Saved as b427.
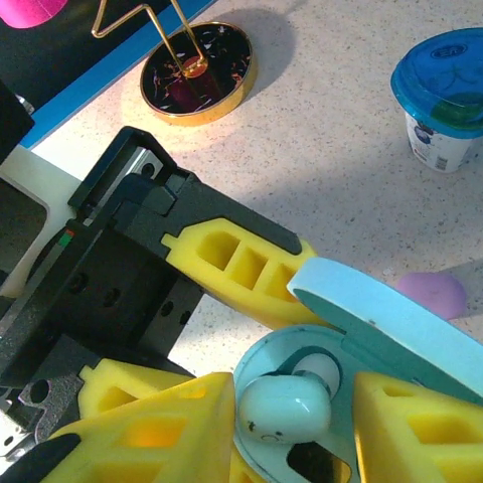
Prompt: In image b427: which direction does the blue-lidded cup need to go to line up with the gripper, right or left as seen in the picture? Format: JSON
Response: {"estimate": "left"}

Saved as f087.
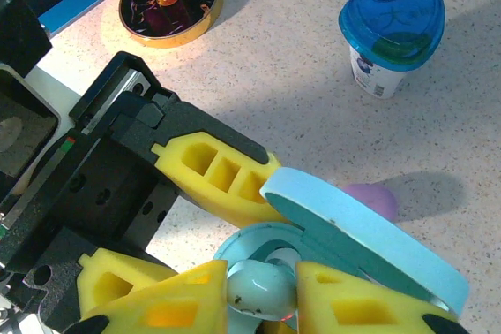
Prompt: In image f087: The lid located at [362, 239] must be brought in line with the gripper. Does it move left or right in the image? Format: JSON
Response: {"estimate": "left"}

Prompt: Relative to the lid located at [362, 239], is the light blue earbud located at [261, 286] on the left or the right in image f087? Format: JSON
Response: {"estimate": "left"}

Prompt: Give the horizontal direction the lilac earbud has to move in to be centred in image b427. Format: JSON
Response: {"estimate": "left"}

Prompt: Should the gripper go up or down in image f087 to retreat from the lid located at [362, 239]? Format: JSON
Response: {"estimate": "down"}

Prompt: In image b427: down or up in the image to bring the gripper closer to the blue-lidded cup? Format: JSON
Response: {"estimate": "up"}

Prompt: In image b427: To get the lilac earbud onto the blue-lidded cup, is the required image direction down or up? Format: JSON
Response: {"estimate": "up"}

